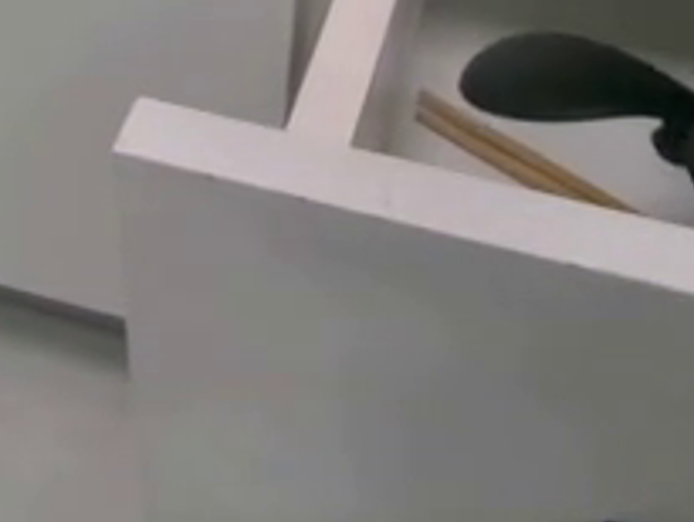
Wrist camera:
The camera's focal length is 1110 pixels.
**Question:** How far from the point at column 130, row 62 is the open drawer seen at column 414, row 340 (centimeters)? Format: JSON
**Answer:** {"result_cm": 32.2}

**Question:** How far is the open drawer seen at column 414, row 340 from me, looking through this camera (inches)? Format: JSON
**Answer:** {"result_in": 10.2}

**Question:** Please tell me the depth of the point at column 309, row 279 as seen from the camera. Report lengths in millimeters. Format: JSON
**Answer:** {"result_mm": 248}

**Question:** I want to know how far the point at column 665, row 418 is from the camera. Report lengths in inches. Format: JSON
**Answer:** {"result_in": 10.4}

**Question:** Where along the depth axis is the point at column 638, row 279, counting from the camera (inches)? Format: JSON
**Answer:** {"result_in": 8.9}

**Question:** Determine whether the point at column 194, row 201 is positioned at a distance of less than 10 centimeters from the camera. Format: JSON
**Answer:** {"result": false}

